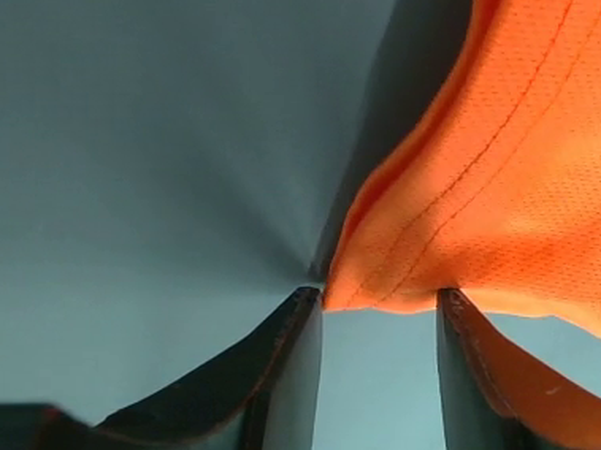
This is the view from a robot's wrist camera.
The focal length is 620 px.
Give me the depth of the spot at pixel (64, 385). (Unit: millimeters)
~174 mm
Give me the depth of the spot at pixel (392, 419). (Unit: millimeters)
~239 mm
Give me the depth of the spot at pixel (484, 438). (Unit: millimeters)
~66 mm
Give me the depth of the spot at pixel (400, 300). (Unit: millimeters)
~144 mm
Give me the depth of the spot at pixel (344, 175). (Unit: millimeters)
~122 mm
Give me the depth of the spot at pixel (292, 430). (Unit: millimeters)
~97 mm
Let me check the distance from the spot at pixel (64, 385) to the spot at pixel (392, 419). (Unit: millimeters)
~123 mm
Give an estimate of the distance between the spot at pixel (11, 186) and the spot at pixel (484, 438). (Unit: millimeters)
~89 mm
